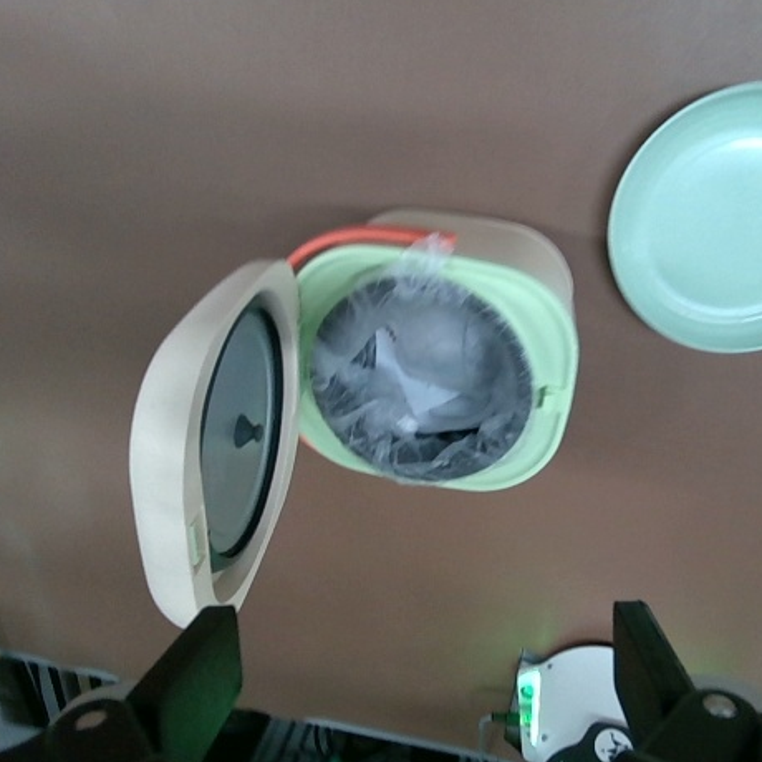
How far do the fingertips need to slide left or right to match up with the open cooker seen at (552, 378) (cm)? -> For the open cooker seen at (552, 378): 5.8 centimeters right.
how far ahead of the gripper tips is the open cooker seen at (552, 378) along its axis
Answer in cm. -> That'd be 24.9 centimeters.
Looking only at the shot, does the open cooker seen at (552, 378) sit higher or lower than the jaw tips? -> The open cooker seen at (552, 378) is higher in the shot.
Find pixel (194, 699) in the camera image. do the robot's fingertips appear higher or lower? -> The robot's fingertips are higher in the camera image.
